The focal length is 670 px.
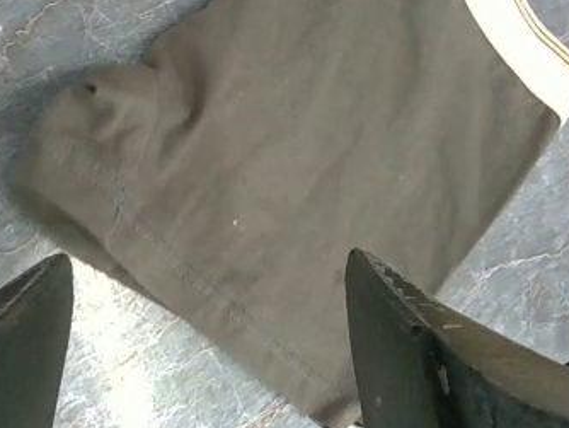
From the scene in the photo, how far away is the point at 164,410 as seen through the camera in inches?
9.83

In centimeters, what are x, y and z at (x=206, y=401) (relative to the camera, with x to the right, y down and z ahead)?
(-3.0, 7.3, 26.0)

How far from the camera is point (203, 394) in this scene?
0.259 m

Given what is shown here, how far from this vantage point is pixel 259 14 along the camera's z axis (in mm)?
256

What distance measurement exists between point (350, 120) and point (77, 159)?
120 millimetres

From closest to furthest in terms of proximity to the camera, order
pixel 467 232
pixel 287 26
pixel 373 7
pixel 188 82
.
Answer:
pixel 188 82
pixel 287 26
pixel 373 7
pixel 467 232

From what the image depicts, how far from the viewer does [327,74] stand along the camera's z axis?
0.278 metres

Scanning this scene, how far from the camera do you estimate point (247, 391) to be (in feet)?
0.889

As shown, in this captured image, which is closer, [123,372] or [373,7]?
[123,372]

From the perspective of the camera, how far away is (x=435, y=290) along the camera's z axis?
32.7 cm

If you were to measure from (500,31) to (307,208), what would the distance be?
143 millimetres

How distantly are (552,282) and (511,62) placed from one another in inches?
4.84

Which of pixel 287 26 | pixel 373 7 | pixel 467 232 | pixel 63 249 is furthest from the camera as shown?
pixel 467 232

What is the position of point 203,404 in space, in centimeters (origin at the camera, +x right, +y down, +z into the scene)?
(-3.2, 7.4, 25.9)

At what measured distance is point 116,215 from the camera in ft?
0.758

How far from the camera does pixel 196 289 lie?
0.828ft

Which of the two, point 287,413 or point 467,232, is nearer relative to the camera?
point 287,413

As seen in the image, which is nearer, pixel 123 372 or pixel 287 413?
pixel 123 372

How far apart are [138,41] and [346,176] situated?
108 mm

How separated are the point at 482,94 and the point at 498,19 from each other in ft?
0.125

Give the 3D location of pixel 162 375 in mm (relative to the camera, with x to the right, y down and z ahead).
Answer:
(-46, 60, 248)

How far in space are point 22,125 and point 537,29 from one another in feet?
0.874

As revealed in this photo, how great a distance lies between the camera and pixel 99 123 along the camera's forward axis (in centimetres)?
22.4
